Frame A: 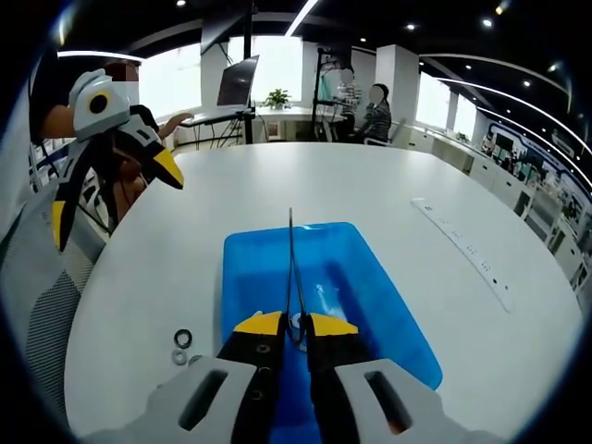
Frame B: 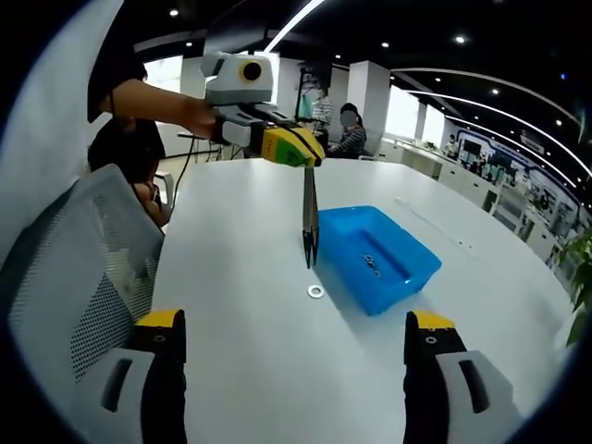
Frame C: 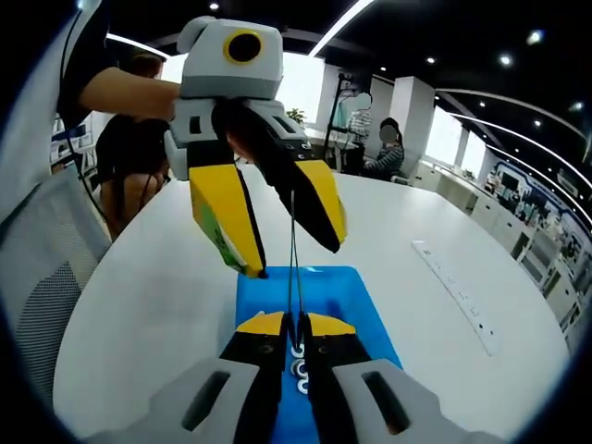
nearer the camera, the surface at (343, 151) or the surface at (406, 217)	The surface at (406, 217)
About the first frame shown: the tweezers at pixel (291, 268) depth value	0.20 m
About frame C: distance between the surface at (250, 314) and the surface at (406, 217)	0.47 m
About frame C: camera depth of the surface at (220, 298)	0.20 m
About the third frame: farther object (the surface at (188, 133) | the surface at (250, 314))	The surface at (250, 314)
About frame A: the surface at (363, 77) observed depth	3.24 m
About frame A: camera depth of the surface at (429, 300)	0.17 m
